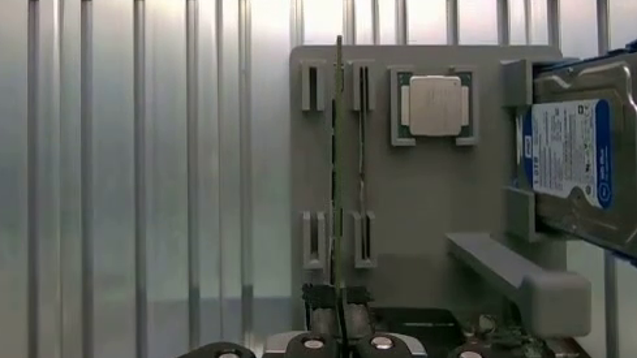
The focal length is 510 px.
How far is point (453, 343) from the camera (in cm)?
31.1
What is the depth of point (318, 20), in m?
0.392
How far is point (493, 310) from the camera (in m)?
0.376
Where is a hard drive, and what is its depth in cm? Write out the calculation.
Pixel: (606, 156)
Edge pixels: (605, 57), (609, 248)
Size in the image = √((609 − 605)² + (248 − 57)²) = 191 px
Actual size ≈ 10.1 cm
Distance = focal length × actual size ÷ size in the image = 510 × 10.1 ÷ 191 = 27.0 cm
